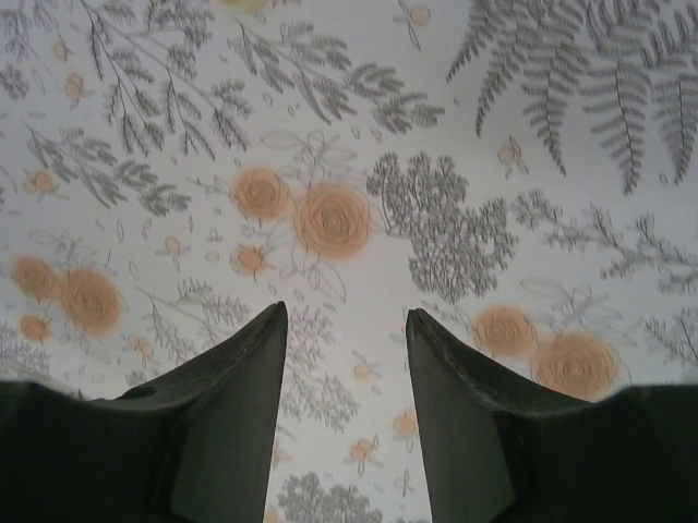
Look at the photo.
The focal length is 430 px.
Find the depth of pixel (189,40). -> 8.4 inches
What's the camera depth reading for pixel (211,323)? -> 10.2 inches
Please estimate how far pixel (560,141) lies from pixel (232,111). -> 6.3 inches
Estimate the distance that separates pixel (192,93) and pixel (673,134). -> 8.9 inches
